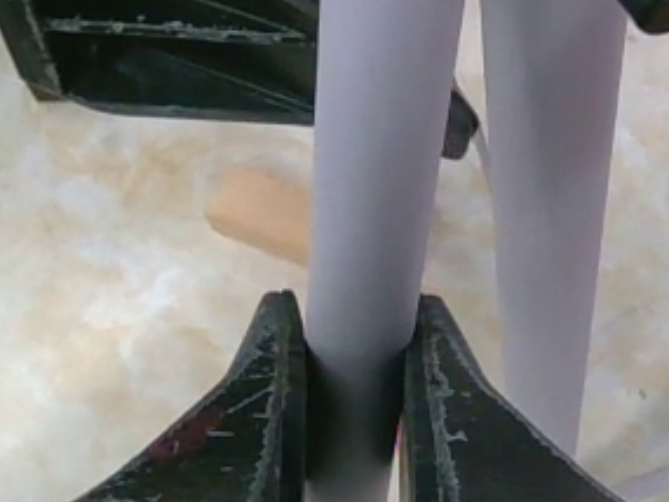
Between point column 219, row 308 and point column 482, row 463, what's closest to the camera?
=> Comparing point column 219, row 308 and point column 482, row 463, the smaller distance from the camera belongs to point column 482, row 463.
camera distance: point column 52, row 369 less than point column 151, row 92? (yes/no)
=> No
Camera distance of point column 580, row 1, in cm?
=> The depth at point column 580, row 1 is 13.0 cm.
